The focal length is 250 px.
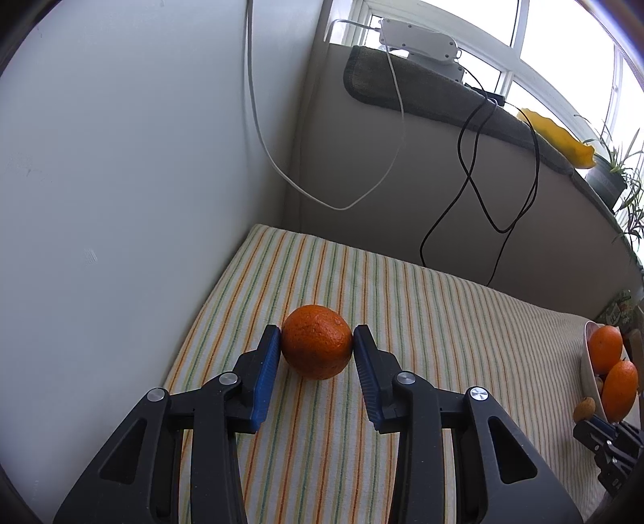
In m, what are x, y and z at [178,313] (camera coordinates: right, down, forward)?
(-0.077, 0.025, 0.120)

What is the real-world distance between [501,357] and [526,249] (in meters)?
0.36

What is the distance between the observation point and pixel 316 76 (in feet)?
0.84

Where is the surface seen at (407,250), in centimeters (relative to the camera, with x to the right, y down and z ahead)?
(15.7, -3.1, 41.3)

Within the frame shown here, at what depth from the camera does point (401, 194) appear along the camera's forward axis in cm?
34.7

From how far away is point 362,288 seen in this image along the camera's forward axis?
183 millimetres

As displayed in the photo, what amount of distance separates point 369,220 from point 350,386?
30.3 centimetres

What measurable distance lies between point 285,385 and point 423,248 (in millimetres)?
363

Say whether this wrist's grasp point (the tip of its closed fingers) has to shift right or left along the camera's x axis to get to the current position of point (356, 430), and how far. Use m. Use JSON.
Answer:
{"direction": "right", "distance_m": 0.021}

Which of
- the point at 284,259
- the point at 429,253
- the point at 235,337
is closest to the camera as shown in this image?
the point at 235,337

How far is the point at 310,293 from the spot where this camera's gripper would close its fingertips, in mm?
44

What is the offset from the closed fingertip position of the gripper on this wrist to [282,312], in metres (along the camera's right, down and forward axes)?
(-0.022, -0.006, 0.025)

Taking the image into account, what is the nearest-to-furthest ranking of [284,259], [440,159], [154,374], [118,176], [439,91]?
[118,176] → [154,374] → [284,259] → [439,91] → [440,159]

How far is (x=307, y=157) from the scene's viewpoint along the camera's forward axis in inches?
13.19

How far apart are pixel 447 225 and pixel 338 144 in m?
0.22

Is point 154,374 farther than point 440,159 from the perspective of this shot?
No

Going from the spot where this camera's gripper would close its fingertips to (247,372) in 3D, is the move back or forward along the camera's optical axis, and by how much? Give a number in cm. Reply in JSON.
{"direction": "back", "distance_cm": 4.9}

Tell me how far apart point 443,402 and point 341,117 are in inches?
13.06

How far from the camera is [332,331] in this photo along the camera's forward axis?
0.356 ft

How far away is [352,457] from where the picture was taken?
0.324ft

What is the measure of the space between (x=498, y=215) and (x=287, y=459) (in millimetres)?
447

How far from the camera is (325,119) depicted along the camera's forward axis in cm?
29.3

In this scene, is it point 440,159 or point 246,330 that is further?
point 440,159

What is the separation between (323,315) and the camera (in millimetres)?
113

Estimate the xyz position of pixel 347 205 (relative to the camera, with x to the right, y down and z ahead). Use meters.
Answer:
(0.046, -0.097, 0.374)

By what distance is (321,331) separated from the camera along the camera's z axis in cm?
10.7

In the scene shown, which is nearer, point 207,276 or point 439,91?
point 207,276
